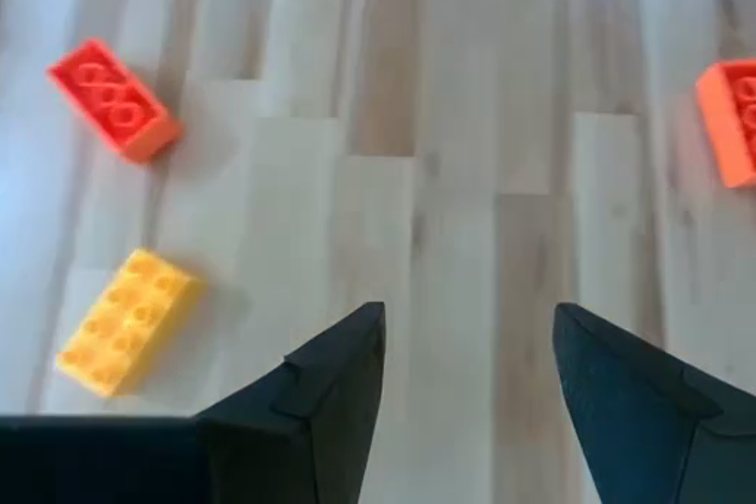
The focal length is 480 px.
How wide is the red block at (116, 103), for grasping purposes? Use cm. 3.3
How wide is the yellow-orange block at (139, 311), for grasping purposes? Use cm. 3.6
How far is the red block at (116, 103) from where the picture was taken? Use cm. 24.6
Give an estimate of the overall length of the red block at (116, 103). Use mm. 67
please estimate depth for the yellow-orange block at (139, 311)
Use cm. 22.3
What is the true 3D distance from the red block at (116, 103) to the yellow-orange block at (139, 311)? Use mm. 111
